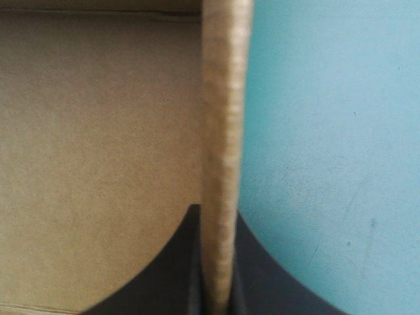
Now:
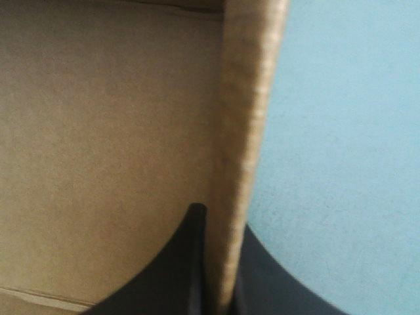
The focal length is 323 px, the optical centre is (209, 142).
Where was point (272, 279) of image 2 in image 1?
on the gripper
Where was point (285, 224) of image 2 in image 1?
[254, 184]
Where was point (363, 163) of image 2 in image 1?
[307, 134]
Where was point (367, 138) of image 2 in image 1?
[308, 116]
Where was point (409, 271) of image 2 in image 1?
[346, 204]
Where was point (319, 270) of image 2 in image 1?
[280, 212]
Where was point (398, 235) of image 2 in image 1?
[336, 180]
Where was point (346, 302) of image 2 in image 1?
[301, 231]
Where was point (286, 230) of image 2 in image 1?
[256, 188]
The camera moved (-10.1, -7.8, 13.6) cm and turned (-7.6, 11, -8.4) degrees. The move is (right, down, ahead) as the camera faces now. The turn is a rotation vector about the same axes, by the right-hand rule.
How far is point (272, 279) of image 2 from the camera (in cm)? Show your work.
Match in image 1: it moves with the camera, so can't triangulate
Depth by eye ≈ 7.3 cm
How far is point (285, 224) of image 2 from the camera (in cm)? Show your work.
Match in image 1: (254, 184)
Lens distortion: small
Without the rotation = (254, 184) rotated by (7.6, -11, 8.4) degrees = (188, 142)
Parallax in x = 188 - 285 = -97 px
Pixels from centre = 188 - 209 = -21 px
Depth = (focal length × move right - pixels from centre × move ahead) / parallax = (323 × (-10.1) - (-21) × 13.6) / (-97) = (-3262.3 - (-285.6)) / (-97) = -2976.7 / (-97) = 30.7 cm
